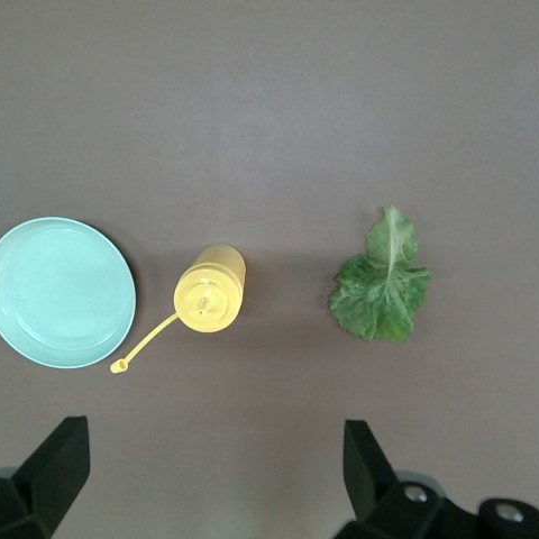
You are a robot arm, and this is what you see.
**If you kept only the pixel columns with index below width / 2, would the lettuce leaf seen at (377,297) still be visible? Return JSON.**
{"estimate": "no"}

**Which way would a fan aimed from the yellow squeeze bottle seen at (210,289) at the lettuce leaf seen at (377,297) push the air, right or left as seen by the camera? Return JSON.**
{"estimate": "right"}

